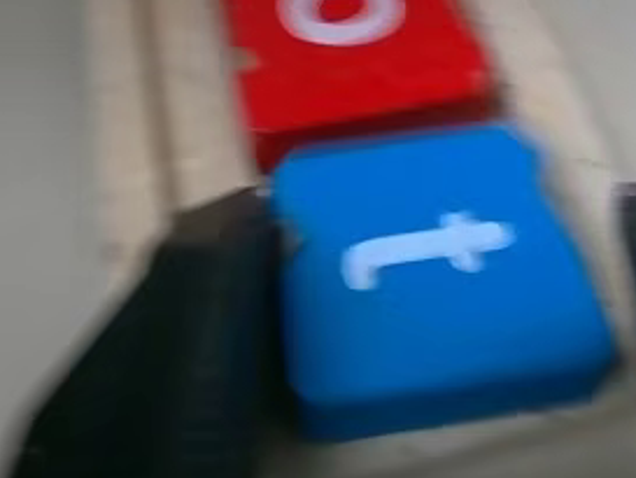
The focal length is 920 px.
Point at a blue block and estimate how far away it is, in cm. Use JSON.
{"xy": [443, 306], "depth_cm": 9.2}
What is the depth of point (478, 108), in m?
0.11
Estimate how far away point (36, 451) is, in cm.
6.5
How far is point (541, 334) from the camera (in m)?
0.09
